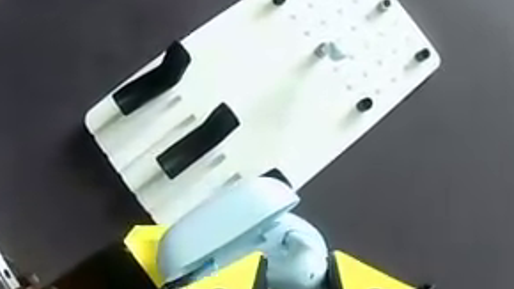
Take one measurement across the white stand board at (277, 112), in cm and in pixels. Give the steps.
Real size: about 15.8 cm
Endpoints: (214, 20), (318, 172)
Size in pixels = sqrt((318 - 214)^2 + (172 - 20)^2) = 184 px
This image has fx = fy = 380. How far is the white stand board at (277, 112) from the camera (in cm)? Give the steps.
Distance = focal length * real size / size in pixels = 380 * 15.8 / 184 = 32.6 cm
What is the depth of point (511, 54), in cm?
39.0
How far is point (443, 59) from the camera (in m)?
0.364
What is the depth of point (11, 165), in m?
0.256
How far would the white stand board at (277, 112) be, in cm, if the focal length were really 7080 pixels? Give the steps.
Distance = focal length * real size / size in pixels = 7080 * 15.8 / 184 = 608.0 cm
